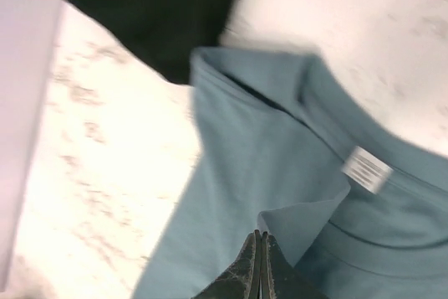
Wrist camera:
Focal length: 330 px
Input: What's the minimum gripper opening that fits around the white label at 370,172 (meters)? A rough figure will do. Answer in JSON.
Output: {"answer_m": 0.03}
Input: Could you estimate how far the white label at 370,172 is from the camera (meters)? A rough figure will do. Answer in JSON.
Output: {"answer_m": 0.22}
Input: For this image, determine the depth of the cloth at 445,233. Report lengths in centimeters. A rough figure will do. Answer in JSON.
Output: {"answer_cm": 21}
